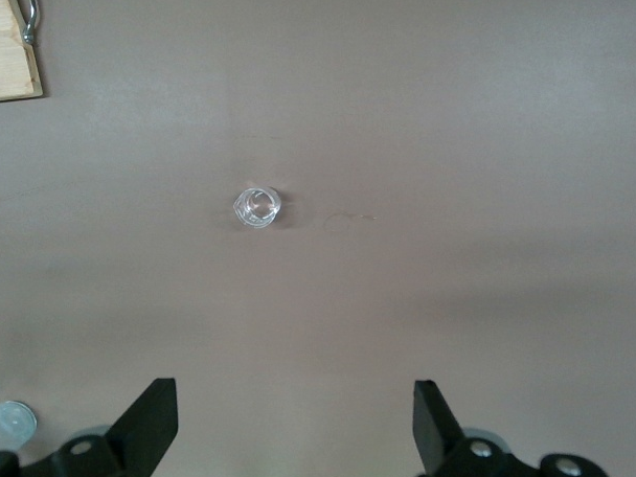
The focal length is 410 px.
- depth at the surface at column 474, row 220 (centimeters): 53.9
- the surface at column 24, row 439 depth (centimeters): 61.0
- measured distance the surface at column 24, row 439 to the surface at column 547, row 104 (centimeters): 87.9
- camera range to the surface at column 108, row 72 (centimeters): 52.0
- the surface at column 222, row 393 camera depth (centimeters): 60.7
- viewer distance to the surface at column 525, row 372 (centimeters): 58.1
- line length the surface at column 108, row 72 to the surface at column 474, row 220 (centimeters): 51.3
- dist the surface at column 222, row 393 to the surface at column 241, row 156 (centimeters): 35.2
